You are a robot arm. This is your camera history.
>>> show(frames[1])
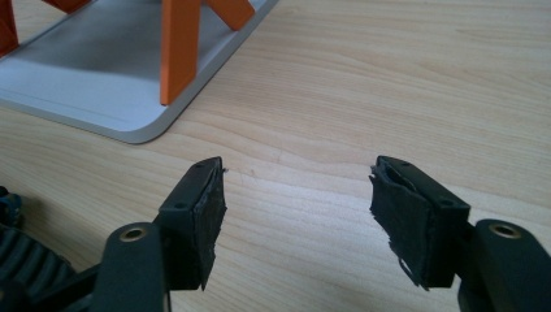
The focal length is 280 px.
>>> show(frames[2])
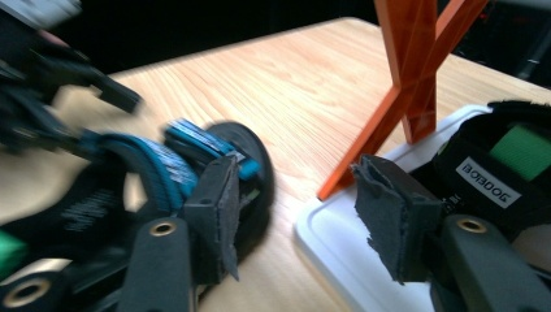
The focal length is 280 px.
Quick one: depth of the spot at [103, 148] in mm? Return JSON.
{"result_mm": 138}

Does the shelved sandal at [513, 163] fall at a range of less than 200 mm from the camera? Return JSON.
{"result": true}

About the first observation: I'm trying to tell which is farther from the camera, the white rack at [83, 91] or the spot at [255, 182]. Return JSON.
{"result": "white rack at [83, 91]"}

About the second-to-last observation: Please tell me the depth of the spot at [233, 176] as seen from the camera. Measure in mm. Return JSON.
{"result_mm": 176}

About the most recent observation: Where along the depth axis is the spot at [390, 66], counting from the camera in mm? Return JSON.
{"result_mm": 162}

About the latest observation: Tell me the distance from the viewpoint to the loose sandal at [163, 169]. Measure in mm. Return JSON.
{"result_mm": 130}

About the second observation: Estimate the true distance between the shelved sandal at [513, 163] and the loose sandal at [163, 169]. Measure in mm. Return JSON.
{"result_mm": 155}

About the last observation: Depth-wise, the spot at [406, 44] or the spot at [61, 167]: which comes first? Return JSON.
{"result": "spot at [406, 44]"}

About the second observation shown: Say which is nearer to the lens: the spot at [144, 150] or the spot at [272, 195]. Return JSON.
{"result": "spot at [144, 150]"}

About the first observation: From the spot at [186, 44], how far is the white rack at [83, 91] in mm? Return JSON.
{"result_mm": 108}

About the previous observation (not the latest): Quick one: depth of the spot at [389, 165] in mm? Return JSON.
{"result_mm": 92}

